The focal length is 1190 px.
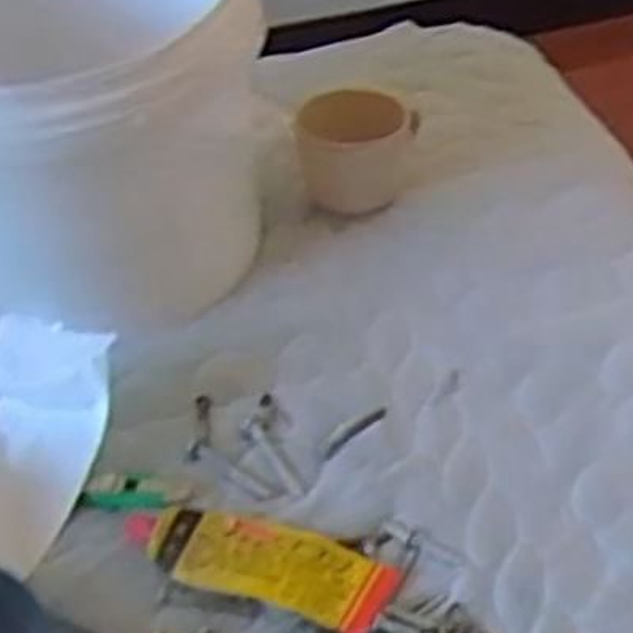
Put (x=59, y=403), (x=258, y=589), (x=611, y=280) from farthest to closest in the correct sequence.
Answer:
(x=611, y=280), (x=59, y=403), (x=258, y=589)

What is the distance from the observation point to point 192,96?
539 millimetres

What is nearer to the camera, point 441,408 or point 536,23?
point 441,408

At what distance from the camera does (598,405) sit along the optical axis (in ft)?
1.783

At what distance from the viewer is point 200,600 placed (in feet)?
1.575

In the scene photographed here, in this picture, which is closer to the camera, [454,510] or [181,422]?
[454,510]

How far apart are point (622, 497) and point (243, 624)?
16.8 centimetres

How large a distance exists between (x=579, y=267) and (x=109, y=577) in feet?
0.945

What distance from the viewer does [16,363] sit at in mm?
545

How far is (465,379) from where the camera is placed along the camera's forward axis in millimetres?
561

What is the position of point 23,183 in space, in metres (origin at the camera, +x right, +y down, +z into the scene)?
(-0.127, -0.058, 0.528)

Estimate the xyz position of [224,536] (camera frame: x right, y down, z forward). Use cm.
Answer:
(-3.8, 9.2, 49.7)

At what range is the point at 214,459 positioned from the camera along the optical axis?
21.12 inches

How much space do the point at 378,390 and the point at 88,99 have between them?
184mm

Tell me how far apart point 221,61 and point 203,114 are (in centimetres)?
2.7

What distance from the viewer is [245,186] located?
582mm

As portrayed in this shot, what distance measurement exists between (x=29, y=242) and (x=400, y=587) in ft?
0.766

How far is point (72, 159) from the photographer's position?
0.520m

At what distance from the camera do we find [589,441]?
52.6cm

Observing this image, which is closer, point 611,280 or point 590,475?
point 590,475

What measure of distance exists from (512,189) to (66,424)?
11.31 inches

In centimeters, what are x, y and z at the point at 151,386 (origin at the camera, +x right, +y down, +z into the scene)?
(-7.9, 3.4, 58.0)

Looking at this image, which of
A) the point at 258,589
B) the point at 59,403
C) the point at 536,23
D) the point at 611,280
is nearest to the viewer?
the point at 258,589
